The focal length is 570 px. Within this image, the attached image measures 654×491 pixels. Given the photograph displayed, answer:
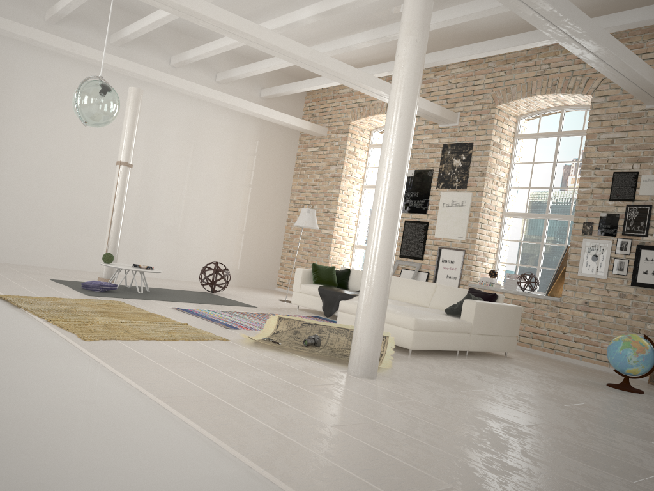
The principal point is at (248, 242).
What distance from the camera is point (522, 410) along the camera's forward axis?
4.30m

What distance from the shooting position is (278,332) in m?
6.12

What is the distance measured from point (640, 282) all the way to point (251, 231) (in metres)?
7.19

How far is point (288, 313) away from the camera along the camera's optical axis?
333 inches

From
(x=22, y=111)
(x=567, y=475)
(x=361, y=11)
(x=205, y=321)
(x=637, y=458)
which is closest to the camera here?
(x=567, y=475)

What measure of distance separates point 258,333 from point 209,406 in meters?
2.91

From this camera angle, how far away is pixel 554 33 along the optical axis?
5.75 meters

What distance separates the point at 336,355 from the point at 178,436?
116 inches

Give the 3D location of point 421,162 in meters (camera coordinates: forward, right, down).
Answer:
(10.18, 3.09, -1.44)

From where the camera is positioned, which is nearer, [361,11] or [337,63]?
[337,63]

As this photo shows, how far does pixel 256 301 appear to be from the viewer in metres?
9.57

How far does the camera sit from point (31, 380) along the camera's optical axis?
3.21 metres

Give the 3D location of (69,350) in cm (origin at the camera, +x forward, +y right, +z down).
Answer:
(407, -128, 77)

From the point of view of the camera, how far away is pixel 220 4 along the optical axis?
30.9 feet

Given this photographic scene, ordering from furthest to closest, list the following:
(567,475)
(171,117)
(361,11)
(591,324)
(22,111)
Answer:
(171,117)
(22,111)
(361,11)
(591,324)
(567,475)

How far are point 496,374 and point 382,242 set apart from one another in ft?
7.53

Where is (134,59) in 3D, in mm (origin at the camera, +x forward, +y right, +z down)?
(10523, -2108, -3375)

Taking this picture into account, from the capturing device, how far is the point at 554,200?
8906 mm

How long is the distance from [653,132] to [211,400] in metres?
7.15

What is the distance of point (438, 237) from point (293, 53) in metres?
4.17

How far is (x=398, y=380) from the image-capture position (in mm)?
4697

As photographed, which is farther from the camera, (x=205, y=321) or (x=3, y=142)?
(x=3, y=142)

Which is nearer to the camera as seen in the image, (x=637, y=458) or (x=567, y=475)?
(x=567, y=475)
